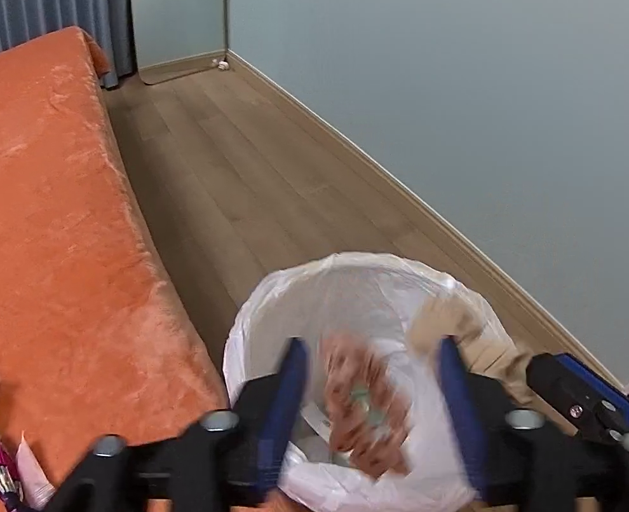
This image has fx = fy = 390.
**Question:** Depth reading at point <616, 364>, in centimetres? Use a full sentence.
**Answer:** The distance from the camera to point <616, 364> comes out to 76.6 cm.

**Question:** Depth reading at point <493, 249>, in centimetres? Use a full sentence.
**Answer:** The distance from the camera to point <493, 249> comes out to 99.5 cm.

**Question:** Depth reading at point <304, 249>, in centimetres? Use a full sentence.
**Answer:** The distance from the camera to point <304, 249> comes out to 109.6 cm.

